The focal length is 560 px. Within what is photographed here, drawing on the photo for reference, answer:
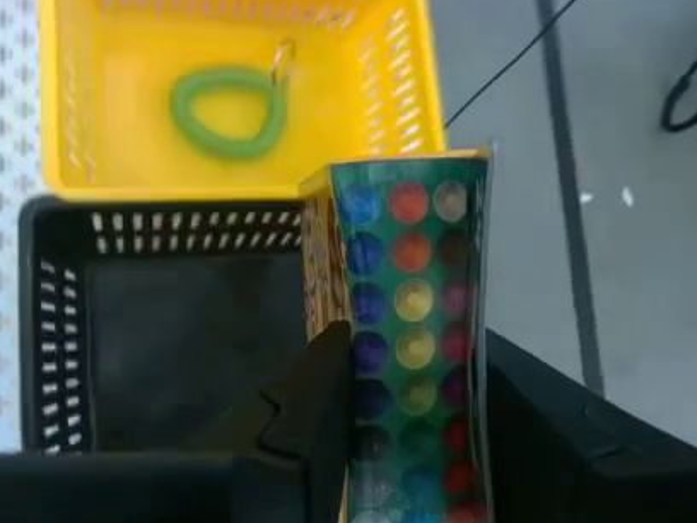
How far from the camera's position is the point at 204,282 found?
250 mm

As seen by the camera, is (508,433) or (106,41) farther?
(106,41)

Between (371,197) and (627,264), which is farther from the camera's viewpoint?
(627,264)

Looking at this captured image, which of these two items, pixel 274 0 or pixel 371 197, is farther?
pixel 274 0

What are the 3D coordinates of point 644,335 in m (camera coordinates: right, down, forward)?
(0.884, 0.221, 1.621)

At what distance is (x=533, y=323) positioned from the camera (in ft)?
4.867

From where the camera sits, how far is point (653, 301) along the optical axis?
1.656 meters

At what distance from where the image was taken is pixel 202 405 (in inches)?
9.44

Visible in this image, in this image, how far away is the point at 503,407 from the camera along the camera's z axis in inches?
3.22

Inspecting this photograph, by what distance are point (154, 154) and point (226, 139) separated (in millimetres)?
32

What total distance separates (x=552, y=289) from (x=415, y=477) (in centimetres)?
153.9

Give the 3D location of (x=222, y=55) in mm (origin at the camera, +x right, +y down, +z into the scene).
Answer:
(-60, -99, 266)

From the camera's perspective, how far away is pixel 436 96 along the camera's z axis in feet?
0.786

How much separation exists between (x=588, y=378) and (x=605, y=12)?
1197mm

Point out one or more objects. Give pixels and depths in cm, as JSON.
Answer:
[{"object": "crayon box", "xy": [404, 364], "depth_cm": 9.0}]

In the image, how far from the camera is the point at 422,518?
3.50 inches

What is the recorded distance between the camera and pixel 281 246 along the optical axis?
25.4 centimetres

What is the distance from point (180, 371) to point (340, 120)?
0.471ft
